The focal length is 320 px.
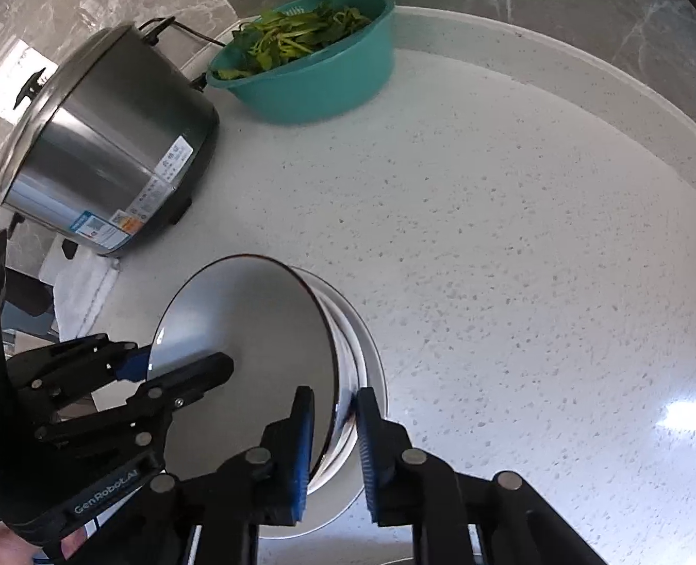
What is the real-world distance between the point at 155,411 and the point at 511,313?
0.645 ft

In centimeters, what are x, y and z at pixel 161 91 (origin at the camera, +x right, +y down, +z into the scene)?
(-18.2, -19.9, 23.2)

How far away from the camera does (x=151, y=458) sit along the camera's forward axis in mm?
96

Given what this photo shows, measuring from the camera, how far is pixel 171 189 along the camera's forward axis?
270 millimetres

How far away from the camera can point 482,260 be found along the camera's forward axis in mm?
185

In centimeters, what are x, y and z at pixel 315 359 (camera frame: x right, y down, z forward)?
(-1.5, 3.5, 14.0)

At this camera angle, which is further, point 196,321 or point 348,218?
point 348,218

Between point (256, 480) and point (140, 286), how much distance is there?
0.30 m

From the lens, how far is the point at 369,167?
23.6cm

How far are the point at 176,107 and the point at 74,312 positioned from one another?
1.021ft

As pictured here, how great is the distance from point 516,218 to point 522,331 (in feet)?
0.25

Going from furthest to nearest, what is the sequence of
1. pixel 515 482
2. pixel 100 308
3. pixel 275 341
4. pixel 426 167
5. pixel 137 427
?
pixel 100 308 > pixel 426 167 > pixel 275 341 > pixel 137 427 > pixel 515 482

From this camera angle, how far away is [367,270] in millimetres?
207

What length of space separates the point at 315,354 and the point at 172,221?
255 mm

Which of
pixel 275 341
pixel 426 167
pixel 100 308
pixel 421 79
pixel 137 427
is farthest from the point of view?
pixel 100 308

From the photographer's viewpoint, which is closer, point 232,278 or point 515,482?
point 515,482

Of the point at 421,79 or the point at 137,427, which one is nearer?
the point at 137,427

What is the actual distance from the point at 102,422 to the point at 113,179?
0.23m

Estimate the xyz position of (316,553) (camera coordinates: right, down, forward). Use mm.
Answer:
(-19, 178, 150)

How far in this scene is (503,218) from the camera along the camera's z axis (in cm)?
18.9

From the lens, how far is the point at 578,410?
0.14m

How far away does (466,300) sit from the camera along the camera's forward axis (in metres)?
0.18

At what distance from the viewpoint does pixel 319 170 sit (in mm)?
252
